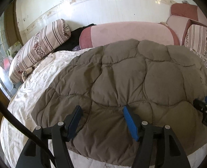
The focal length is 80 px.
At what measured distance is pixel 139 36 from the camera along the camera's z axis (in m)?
0.440

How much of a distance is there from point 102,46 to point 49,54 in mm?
516

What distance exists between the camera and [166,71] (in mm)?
122

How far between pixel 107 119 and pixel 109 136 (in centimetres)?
2.3

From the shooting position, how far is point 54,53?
1.748 feet

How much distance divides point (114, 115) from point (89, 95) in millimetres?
53

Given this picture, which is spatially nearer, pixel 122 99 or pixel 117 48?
pixel 122 99

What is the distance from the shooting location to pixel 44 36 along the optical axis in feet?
1.360

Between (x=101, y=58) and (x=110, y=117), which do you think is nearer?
(x=110, y=117)

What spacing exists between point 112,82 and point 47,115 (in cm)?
13.7

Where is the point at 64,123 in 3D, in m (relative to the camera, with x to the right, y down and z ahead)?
(-0.040, 0.041, 0.072)

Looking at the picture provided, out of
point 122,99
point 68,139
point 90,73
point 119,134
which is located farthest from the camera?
point 90,73

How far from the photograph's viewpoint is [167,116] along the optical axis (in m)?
0.079

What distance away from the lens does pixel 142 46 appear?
17.7 cm

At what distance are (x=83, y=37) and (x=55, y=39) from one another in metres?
0.213

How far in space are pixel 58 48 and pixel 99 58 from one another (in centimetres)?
53.5

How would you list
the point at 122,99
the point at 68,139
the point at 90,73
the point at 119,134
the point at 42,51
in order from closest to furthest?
1. the point at 68,139
2. the point at 119,134
3. the point at 122,99
4. the point at 90,73
5. the point at 42,51

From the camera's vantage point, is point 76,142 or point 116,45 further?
point 116,45

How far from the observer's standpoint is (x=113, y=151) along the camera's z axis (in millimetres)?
73

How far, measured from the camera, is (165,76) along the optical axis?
0.380 feet

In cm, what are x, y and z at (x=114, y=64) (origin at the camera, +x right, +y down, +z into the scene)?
(2.3, -4.2, 17.0)

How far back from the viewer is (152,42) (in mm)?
183

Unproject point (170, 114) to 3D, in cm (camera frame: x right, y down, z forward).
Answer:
(9.1, 4.1, 7.8)
